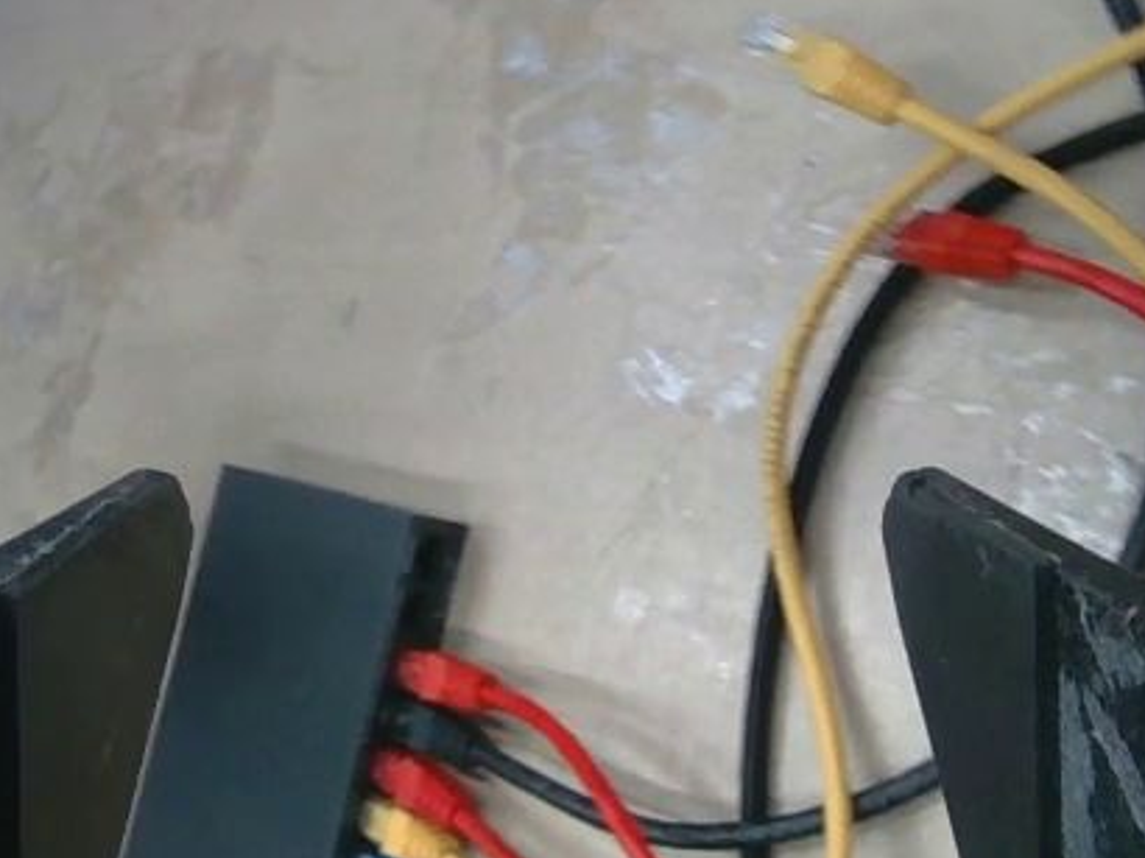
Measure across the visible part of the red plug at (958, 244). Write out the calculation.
Real span ~ 3.0 cm
Edge pixels: (892, 238), (1023, 251)
Span in the image = sqrt((1023 - 892)**2 + (251 - 238)**2) = 132 px
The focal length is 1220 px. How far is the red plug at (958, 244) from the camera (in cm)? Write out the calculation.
Depth = focal length * real span / span in the image = 1220 * 3.0 / 132 = 27.7 cm
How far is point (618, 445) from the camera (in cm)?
34.4
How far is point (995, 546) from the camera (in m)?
0.116
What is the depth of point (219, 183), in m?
0.511
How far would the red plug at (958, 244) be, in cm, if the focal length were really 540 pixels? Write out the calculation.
Depth = focal length * real span / span in the image = 540 * 3.0 / 132 = 12.3 cm
